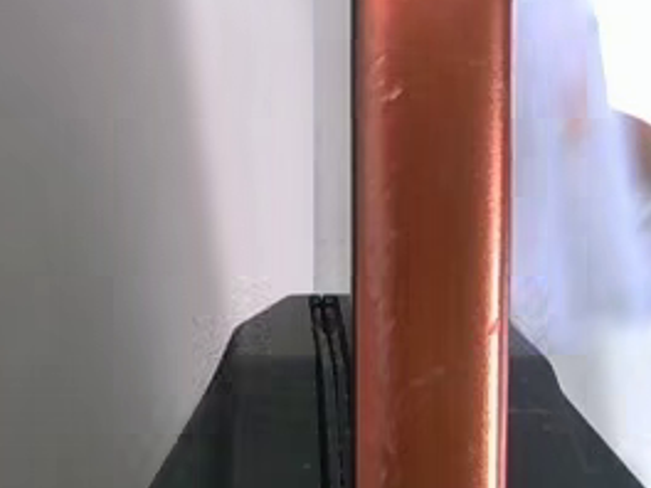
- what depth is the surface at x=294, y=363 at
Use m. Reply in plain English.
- The range from the camera to the surface at x=294, y=363 is 0.078 m.
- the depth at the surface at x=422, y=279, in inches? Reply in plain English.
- The surface at x=422, y=279 appears at a camera distance of 2.3 in.
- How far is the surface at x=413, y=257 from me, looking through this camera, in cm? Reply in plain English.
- The surface at x=413, y=257 lies at roughly 5.8 cm from the camera.
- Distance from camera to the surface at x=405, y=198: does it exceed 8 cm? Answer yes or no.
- No.
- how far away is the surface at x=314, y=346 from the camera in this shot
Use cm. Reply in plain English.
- Seen from the camera, the surface at x=314, y=346 lies at a depth of 8.0 cm.
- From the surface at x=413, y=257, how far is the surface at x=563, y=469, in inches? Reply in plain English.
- Measured in 3D, the distance from the surface at x=413, y=257 to the surface at x=563, y=469 is 0.9 in.
